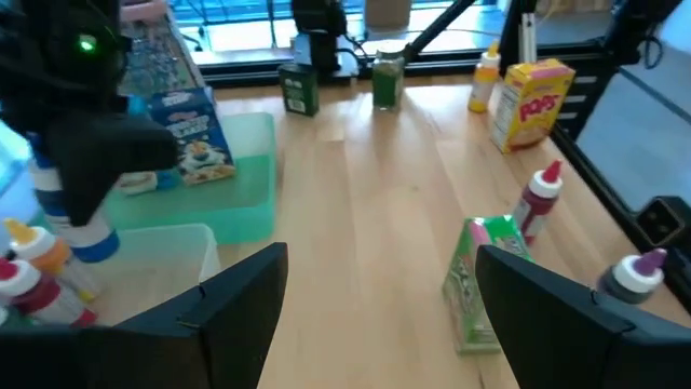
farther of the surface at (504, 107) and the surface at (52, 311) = The surface at (504, 107).
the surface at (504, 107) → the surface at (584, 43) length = 16 in.
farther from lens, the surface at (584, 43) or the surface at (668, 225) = The surface at (584, 43).
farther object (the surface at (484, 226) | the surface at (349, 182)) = The surface at (349, 182).
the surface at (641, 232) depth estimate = 16 in.
